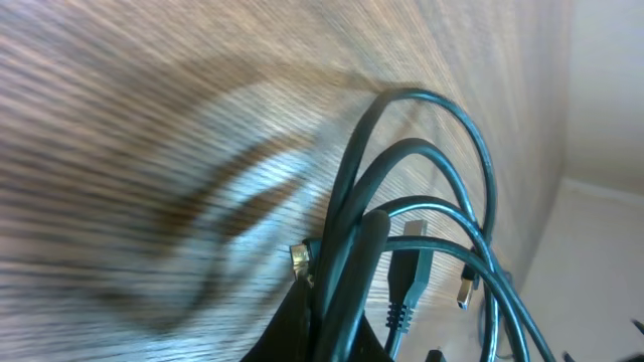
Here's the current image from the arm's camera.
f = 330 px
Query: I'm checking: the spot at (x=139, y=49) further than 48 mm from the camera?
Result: Yes.
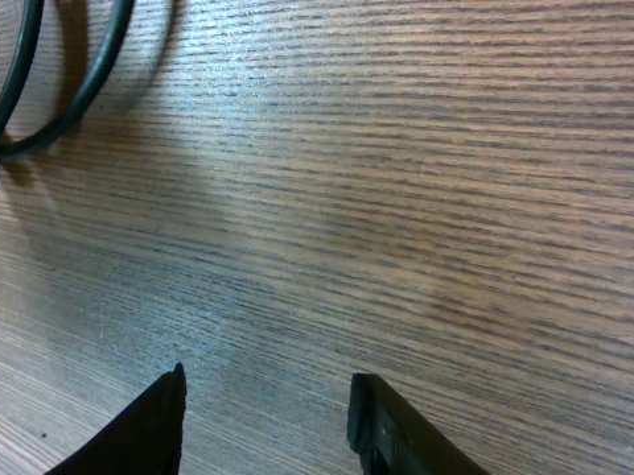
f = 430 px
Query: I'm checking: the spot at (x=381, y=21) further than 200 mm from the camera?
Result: No.
